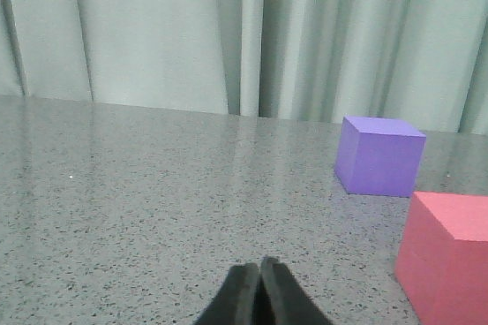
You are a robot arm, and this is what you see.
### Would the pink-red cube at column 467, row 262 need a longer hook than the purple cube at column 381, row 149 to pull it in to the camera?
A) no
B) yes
A)

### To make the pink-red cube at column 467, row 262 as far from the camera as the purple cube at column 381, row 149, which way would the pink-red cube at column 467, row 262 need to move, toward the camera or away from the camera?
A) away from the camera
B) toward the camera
A)

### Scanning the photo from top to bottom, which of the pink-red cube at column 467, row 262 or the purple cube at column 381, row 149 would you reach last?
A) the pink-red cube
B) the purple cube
A)

